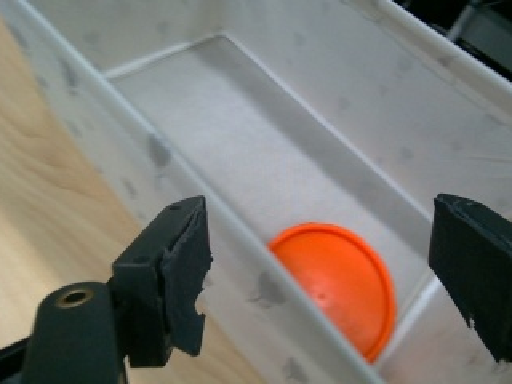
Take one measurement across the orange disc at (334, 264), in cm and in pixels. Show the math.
Actual span ≈ 13.8 cm
Endpoints: (298, 225), (392, 328)
Span in the image = sqrt((392 - 298)^2 + (328 - 225)^2) = 139 px
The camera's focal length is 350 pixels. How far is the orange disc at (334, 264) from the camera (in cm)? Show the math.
Distance = focal length * actual span / span in the image = 350 * 13.8 / 139 = 34.7 cm
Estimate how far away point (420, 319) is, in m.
0.363
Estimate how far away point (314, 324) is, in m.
0.159
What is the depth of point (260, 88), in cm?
48.5
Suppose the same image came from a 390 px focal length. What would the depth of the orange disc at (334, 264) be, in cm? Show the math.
Distance = focal length * actual span / span in the image = 390 * 13.8 / 139 = 38.7 cm
